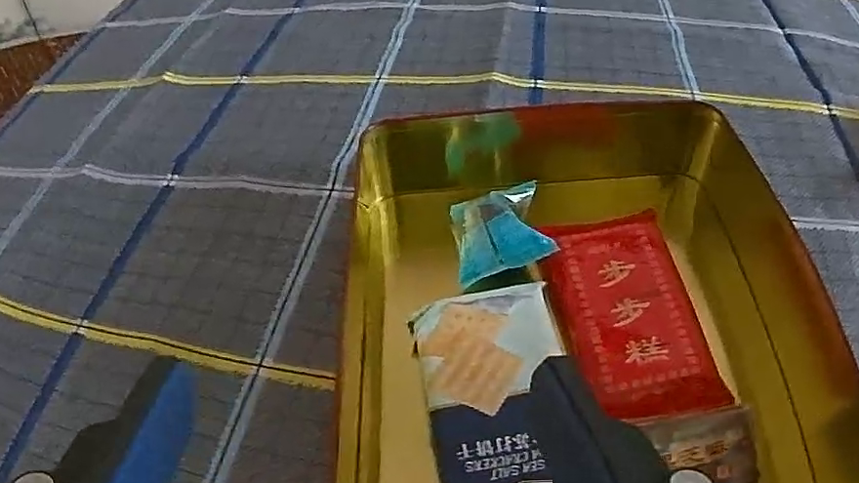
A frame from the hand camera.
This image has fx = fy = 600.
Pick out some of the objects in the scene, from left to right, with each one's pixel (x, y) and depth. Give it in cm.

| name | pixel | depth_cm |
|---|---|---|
| blue cracker packet | [492, 236] | 25.1 |
| red snack packet | [626, 310] | 22.3 |

